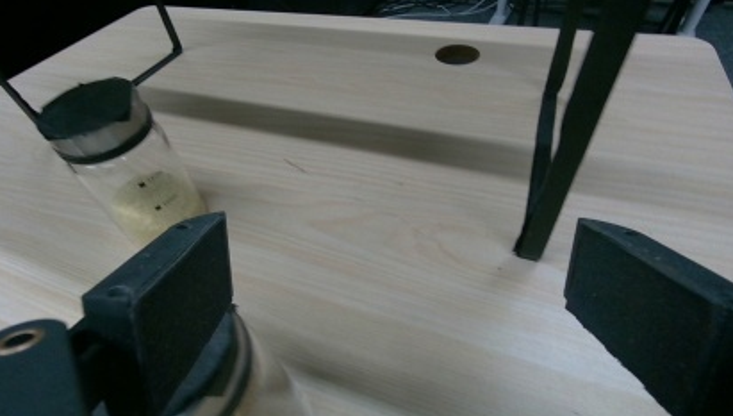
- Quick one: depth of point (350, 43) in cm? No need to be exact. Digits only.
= 48
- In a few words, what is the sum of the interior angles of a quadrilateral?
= Three hundred and sixty degrees
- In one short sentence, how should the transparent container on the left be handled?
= It should be grasped gently around its body and kept upright to avoid spilling its contents.
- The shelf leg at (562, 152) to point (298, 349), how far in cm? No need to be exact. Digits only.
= 17
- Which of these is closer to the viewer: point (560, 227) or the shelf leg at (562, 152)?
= shelf leg at (562, 152)
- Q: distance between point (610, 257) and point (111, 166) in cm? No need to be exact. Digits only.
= 24
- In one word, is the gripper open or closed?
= Open
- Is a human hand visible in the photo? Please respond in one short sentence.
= No, there is no human hand visible in the photo.
